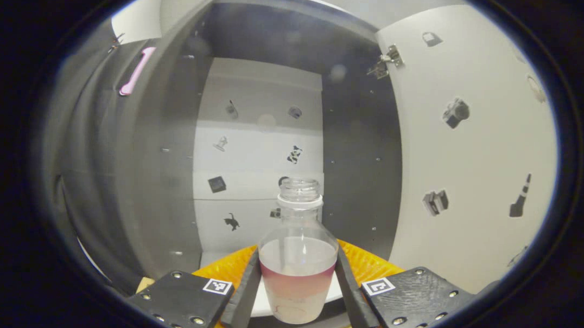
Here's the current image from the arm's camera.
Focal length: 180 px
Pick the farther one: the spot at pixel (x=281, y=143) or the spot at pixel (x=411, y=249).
The spot at pixel (x=281, y=143).
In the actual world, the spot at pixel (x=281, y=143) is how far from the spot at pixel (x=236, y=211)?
About 0.241 metres.
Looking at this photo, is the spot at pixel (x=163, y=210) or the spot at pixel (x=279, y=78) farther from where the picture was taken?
The spot at pixel (x=279, y=78).
